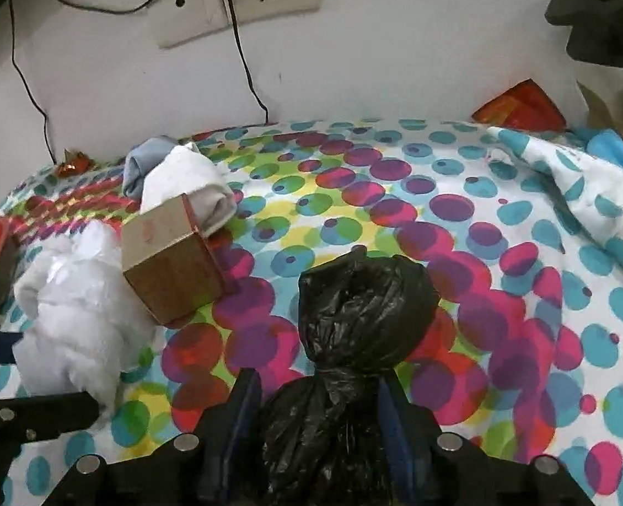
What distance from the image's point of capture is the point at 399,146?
26.0 cm

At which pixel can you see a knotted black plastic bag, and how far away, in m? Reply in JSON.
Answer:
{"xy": [357, 302], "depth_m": 0.115}

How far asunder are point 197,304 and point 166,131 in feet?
0.952

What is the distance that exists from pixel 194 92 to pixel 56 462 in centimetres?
35.3

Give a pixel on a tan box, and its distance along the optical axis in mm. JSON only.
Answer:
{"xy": [170, 263], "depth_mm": 150}

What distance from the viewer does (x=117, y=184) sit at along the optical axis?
0.325m

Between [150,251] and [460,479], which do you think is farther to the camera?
[150,251]

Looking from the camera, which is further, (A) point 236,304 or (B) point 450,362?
(A) point 236,304

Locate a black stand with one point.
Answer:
(599, 21)

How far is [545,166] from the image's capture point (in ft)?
0.553

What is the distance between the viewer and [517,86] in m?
0.232

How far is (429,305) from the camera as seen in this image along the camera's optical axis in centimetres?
11.3

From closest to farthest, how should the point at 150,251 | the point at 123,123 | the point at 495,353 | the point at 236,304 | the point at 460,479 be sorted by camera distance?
the point at 460,479 < the point at 495,353 < the point at 150,251 < the point at 236,304 < the point at 123,123

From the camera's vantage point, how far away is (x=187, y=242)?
149 mm

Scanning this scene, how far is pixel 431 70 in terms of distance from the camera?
26.2 cm

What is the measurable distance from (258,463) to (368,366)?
4.8cm

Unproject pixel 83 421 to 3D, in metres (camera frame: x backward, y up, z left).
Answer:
(-0.110, -0.070, 0.101)

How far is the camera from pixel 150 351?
158 mm

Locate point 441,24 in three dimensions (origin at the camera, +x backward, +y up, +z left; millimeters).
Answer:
(-229, 201, -109)

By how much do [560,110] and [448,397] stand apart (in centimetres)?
30.1
